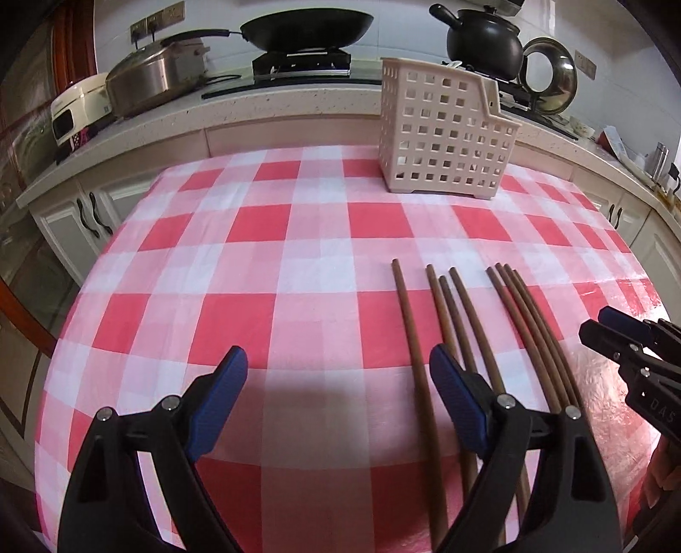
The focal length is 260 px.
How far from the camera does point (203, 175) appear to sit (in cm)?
31.8

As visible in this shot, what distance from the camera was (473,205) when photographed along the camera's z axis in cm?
26.5

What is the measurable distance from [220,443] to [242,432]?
15 mm

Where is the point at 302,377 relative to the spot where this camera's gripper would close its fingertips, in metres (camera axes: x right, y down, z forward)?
(-0.021, 0.021, 0.012)

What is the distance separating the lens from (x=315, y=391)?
5.41 inches

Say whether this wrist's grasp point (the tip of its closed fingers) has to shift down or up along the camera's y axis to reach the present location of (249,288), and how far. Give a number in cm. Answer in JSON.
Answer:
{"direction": "up", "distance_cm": 2.9}

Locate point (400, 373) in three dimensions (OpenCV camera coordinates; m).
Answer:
(0.035, 0.054, 0.144)

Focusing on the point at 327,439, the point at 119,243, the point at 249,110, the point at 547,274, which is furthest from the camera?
the point at 249,110

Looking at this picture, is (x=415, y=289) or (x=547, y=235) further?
(x=547, y=235)

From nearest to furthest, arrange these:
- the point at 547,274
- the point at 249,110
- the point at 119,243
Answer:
the point at 547,274, the point at 119,243, the point at 249,110

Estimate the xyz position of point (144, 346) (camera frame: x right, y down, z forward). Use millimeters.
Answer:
(-142, 48, 149)

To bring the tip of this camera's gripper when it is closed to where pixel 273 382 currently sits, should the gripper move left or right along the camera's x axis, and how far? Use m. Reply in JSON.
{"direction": "left", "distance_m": 0.038}

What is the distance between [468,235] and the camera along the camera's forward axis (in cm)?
22.9

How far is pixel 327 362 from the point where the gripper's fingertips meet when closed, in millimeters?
24

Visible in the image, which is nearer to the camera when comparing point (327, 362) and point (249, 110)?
point (327, 362)

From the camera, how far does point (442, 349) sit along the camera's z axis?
0.11 m

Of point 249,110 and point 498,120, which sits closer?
point 498,120

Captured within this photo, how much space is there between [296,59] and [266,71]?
0.225 feet

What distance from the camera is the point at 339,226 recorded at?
233mm

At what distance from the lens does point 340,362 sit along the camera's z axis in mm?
150

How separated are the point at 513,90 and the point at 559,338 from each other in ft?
2.07

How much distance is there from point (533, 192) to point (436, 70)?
26.2 cm

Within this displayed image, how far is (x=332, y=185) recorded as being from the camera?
0.28 m

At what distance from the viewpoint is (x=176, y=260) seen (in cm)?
20.6

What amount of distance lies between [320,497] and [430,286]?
0.16m

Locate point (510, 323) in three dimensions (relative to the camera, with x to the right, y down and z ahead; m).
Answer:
(0.127, 0.032, 0.164)

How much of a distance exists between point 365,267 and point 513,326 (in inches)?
4.86
